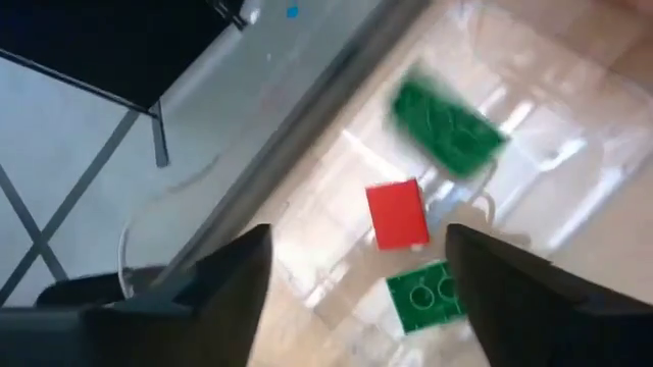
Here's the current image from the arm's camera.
<question>Is the end effector offset to the left relative to the small red cube @ (395,204)?</question>
<answer>yes</answer>
<question>For the small red cube @ (395,204) to reach the location of the green brick @ (422,289), what distances along the camera's left/right, up/down and forward/back are needed? Report lengths in inches. No need to be exact.</question>
<answer>right: 1, down: 2, back: 0</answer>
